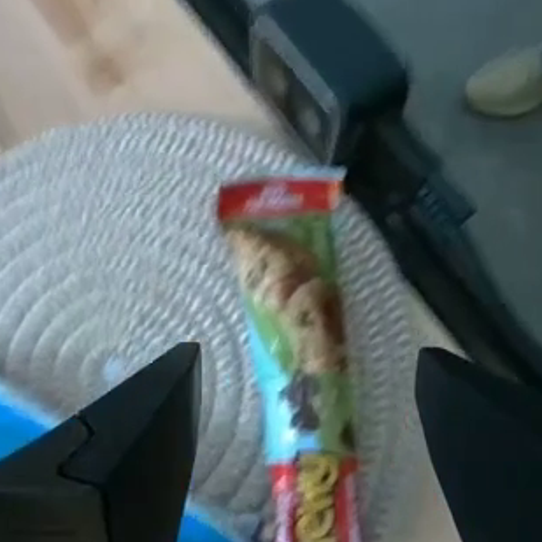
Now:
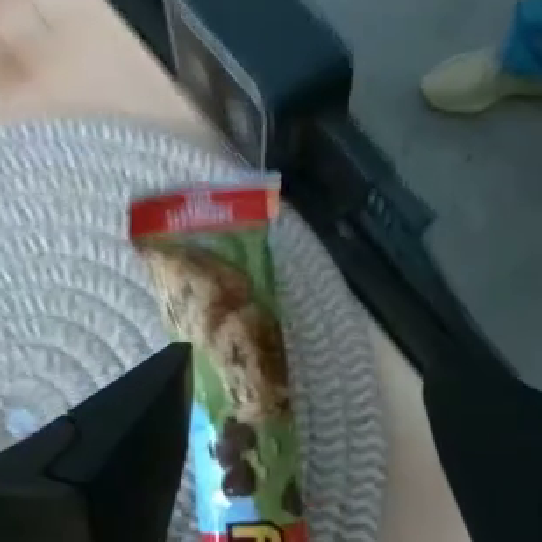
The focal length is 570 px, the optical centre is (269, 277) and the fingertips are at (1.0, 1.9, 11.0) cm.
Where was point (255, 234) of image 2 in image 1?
[319, 219]
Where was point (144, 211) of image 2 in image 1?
[229, 196]
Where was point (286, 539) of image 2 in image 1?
[342, 469]
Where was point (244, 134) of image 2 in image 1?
[314, 135]
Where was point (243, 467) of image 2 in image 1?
[307, 409]
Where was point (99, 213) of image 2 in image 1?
[185, 197]
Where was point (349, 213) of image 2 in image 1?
[401, 205]
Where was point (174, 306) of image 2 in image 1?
[252, 276]
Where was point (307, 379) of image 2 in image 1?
[360, 346]
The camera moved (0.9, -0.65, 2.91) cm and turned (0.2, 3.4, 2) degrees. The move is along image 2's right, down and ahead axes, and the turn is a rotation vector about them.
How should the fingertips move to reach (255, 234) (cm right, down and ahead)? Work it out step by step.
Match in image 1: (319, 219)
Lens distortion: small
Without the rotation = (319, 219) rotated by (-0.2, -3.4, -2) degrees = (283, 220)
Shift in x = 283 - 255 = 28 px
Pixels from centre = 283 - 269 = 14 px
Depth = (focal length * move right - pixels from centre * move ahead) / shift = (570 * 0.9 - 14 * 2.91) / 28 = (513 - 40.74) / 28 = 472.26 / 28 = 16.9 cm
Right of the camera = (x - centre x) * depth / focal length = (255 - 269) * 16.9 / 570 = -0.4 cm
Down from the camera = (y - centre y) * depth / focal length = (234 - 277) * 16.9 / 570 = -1.3 cm
From the fingertips = (right, down, depth) - fingertips = (-0.4, -1.3, 16.9) - (1.0, 1.9, 11.0) = (-1.4, -3.2, 5.9) cm
Is that point where the fingertips would close? no
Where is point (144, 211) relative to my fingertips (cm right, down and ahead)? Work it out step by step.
Match in image 1: (229, 196)
Lens distortion: small
Without the rotation = (229, 196) rotated by (-0.2, -3.4, -2) degrees = (192, 200)
Shift in x = 192 - 144 = 48 px
Pixels from centre = 192 - 269 = -77 px
Depth = (focal length * move right - pixels from centre * move ahead) / shift = (570 * 0.9 - (-77) * 2.91) / 48 = (513 - (-224.07)) / 48 = 737.07 / 48 = 15.4 cm
Right of the camera = (x - centre x) * depth / focal length = (144 - 269) * 15.4 / 570 = -3.4 cm
Down from the camera = (y - centre y) * depth / focal length = (211 - 277) * 15.4 / 570 = -1.8 cm
From the fingertips = (right, down, depth) - fingertips = (-3.4, -1.8, 15.4) - (1.0, 1.9, 11.0) = (-4.4, -3.7, 4.4) cm
Is that point where the fingertips would close? no
